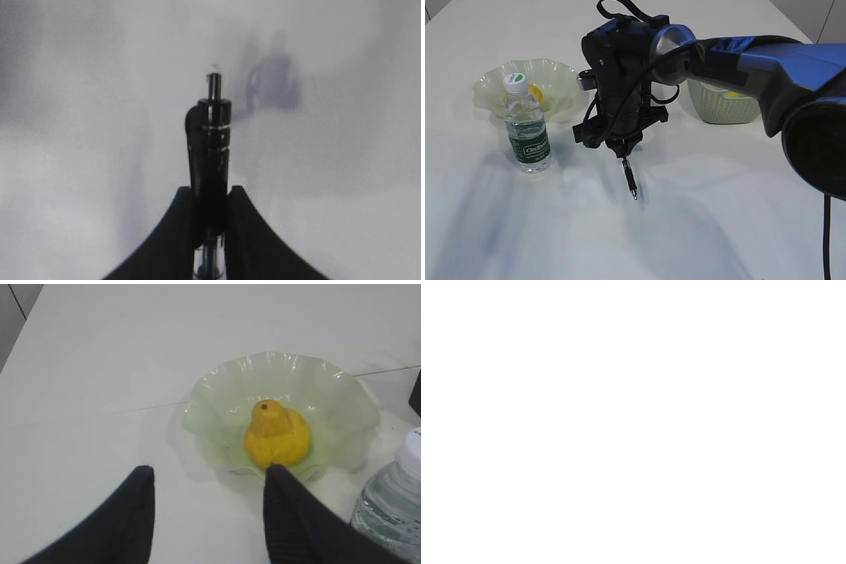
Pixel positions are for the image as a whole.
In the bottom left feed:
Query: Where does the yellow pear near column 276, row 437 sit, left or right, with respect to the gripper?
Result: right
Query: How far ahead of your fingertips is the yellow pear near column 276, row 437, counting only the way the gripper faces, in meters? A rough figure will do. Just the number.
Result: 0.24
